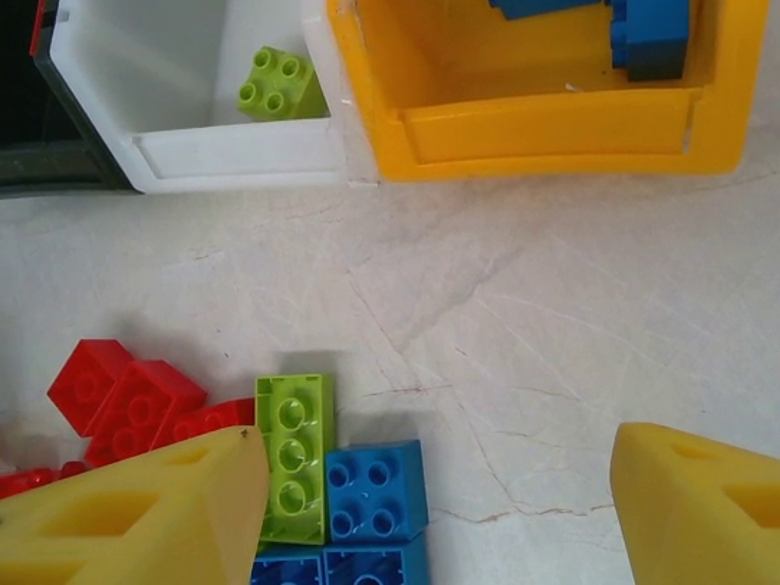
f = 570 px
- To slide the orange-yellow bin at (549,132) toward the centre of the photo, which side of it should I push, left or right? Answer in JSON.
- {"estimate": "right"}
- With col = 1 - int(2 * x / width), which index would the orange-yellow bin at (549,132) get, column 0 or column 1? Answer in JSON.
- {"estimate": "column 0"}
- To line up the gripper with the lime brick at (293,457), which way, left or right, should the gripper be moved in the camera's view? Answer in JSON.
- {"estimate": "left"}
